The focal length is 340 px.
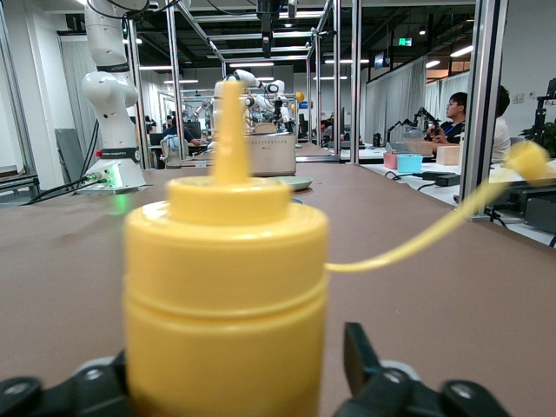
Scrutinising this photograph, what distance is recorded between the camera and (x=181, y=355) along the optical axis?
0.291ft

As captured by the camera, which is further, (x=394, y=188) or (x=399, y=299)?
(x=394, y=188)

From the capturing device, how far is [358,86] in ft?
5.928

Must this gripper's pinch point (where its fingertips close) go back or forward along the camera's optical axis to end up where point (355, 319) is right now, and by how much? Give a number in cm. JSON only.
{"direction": "forward", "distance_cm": 17.7}

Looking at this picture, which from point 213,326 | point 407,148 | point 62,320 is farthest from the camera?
point 407,148

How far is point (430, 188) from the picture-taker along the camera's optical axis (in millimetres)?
1098

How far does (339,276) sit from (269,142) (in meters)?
0.988

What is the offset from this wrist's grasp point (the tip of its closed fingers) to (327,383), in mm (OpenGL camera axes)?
(47, -73, -91)

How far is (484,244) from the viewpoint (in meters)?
0.544

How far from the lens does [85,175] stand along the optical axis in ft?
3.669

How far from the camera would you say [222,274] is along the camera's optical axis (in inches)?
3.33

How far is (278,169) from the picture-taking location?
1.391 meters

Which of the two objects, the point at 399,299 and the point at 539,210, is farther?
the point at 539,210

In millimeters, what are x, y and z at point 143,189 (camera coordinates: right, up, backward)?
(-490, 72, -1206)

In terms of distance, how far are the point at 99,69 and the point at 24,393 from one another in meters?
1.271

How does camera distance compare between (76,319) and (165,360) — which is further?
(76,319)

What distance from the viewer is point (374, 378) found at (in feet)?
0.355

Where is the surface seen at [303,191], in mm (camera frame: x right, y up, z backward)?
(75, 58, -1070)

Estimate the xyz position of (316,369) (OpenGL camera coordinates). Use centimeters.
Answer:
(1.2, -5.2, -10.9)

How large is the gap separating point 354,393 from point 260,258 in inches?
3.27

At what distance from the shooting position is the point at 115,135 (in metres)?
1.146

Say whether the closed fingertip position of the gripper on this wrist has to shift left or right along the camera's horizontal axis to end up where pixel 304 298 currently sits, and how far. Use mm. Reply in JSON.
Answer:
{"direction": "right", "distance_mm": 18}

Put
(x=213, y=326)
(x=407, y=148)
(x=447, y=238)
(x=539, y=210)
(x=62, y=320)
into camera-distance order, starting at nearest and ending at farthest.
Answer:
1. (x=213, y=326)
2. (x=62, y=320)
3. (x=447, y=238)
4. (x=539, y=210)
5. (x=407, y=148)

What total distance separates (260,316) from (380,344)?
0.247 meters

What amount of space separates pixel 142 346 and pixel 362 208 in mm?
760

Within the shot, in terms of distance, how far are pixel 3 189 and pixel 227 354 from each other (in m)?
2.108

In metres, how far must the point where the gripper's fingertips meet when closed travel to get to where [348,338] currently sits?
0.047
